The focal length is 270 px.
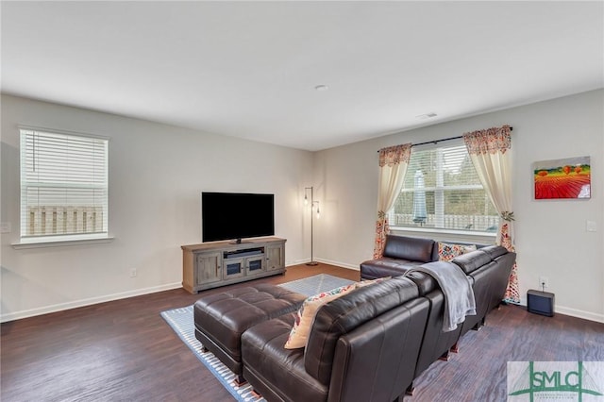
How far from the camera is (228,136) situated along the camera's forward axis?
16.9 ft

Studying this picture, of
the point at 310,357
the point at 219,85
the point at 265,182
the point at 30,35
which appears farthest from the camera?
the point at 265,182

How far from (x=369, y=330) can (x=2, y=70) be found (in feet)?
12.8

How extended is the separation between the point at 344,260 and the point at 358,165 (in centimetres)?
203

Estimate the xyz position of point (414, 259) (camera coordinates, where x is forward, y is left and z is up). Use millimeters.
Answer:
(4250, -1747, -914)

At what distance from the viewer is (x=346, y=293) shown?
1.59 meters

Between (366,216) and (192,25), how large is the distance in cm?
434

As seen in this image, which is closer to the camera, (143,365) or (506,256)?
(143,365)

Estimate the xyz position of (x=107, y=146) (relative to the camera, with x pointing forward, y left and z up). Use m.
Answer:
(3.87, 2.75, 0.77)

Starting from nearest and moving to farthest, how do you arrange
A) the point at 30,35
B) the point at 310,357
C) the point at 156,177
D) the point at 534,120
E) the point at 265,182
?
the point at 310,357 < the point at 30,35 < the point at 534,120 < the point at 156,177 < the point at 265,182

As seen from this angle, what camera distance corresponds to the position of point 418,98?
3391 millimetres

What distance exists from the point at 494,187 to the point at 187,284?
476cm

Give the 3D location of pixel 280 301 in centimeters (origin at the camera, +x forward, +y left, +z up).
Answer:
(254, 20, -93)

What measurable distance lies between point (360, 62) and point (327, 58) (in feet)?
1.04

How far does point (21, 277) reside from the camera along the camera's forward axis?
129 inches

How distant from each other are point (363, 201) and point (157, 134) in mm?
3855

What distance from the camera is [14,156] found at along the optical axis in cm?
325

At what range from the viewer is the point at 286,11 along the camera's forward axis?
1848 mm

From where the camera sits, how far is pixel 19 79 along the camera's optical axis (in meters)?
2.80

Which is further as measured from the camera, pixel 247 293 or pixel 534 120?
pixel 534 120

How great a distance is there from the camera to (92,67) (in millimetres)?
2562

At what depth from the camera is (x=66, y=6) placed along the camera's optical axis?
1786 millimetres
